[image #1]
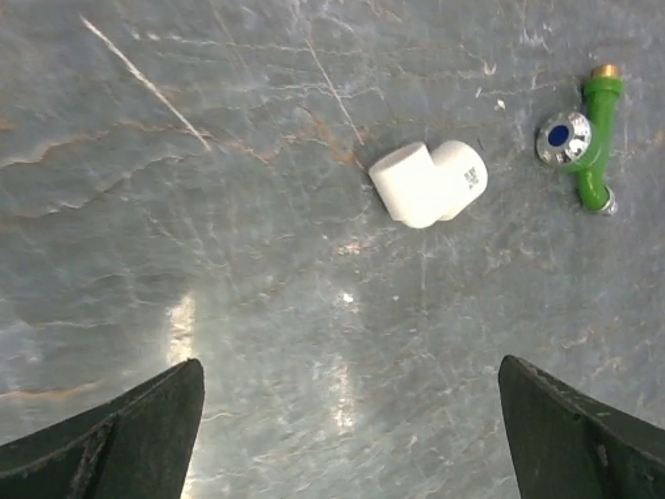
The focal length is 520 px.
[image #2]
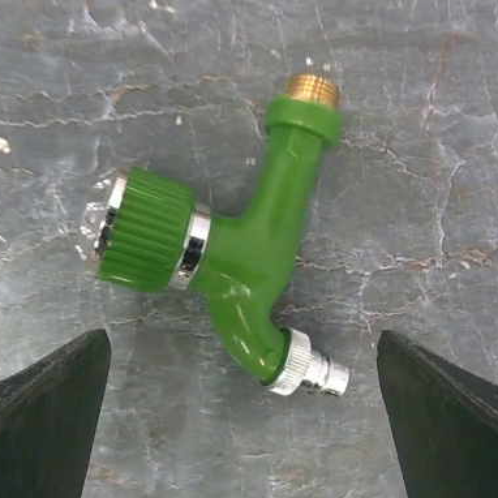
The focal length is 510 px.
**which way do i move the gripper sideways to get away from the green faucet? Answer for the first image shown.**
left

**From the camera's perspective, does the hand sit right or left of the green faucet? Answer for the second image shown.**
right

